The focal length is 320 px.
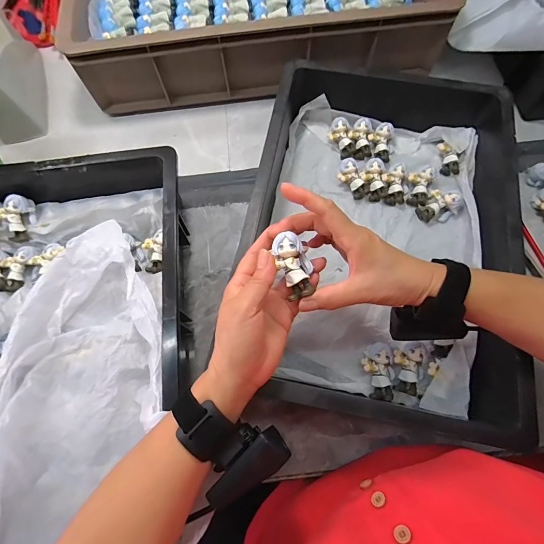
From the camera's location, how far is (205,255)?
44.8 cm

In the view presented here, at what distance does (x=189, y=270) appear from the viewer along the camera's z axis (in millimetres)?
439

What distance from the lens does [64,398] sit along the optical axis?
35.0 cm

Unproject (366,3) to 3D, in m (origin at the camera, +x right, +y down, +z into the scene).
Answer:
(0.151, -0.430, 0.506)

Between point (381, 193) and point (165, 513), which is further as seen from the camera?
point (381, 193)

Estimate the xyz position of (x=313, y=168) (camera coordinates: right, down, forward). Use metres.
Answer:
(0.065, -0.157, 0.484)

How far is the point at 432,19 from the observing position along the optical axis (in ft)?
1.511

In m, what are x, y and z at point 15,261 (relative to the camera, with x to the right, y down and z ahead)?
(-0.333, -0.014, 0.414)

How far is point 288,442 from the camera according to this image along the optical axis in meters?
0.370

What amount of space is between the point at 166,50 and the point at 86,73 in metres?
0.125

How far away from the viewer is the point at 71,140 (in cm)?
52.3

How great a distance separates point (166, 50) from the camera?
449 mm

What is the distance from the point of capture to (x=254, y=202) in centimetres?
36.6

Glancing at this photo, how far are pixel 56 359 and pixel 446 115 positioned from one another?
24.07 inches

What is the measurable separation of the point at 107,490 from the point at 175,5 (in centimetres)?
65.4

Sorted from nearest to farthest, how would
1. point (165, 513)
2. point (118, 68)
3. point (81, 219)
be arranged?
point (165, 513)
point (81, 219)
point (118, 68)

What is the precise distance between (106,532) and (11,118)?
0.574 metres

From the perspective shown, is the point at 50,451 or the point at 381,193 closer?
the point at 50,451

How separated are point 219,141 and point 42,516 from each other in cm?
51.8

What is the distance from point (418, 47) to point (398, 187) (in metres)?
0.248

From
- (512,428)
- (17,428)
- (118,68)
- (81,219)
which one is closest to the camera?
(512,428)

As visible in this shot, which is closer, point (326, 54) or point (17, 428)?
point (17, 428)

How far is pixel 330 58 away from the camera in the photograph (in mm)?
500
